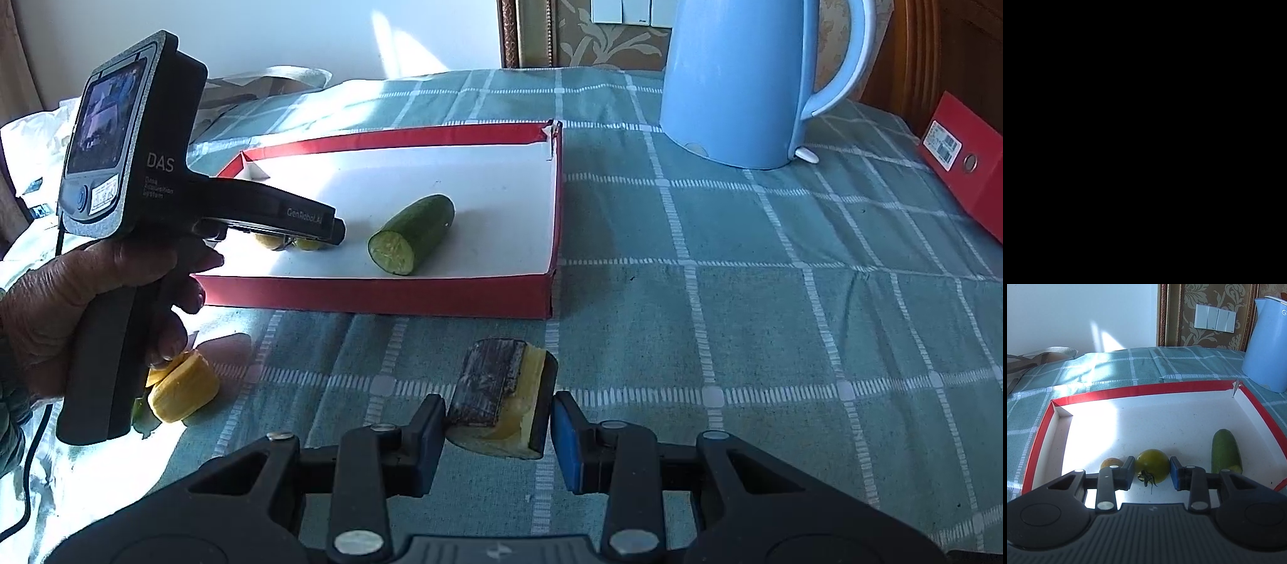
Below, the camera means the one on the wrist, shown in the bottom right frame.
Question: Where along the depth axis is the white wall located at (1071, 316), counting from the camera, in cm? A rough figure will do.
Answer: 43 cm.

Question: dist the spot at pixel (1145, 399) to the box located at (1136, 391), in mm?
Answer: 18 mm.

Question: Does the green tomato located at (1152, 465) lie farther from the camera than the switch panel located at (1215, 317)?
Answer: No.

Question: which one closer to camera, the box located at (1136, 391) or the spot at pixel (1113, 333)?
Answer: The box located at (1136, 391).

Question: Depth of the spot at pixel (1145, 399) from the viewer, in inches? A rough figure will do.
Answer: 9 in.

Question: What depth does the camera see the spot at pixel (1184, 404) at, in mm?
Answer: 243 mm.

